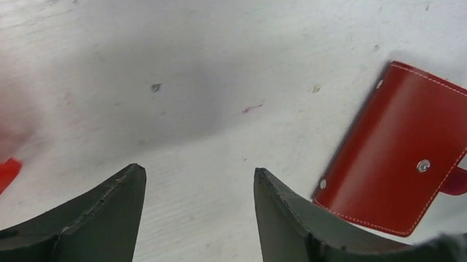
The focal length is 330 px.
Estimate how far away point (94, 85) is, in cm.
15.9
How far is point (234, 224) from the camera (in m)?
0.222
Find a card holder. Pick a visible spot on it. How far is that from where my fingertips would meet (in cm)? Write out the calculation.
Where the fingertips would meet: at (197, 173), depth ≈ 14.9 cm
Card holder: at (425, 117), depth ≈ 20.1 cm
Forward = object depth - fingertip depth = 20.1 - 14.9 = 5.2 cm
Right of the fingertips ≈ 13.7 cm
Down from the fingertips ≈ -2.8 cm
Distance = √(forward² + right² + down²) = √(5.2² + 13.7² + (-2.8)²) = 14.9 cm
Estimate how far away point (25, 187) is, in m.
0.170
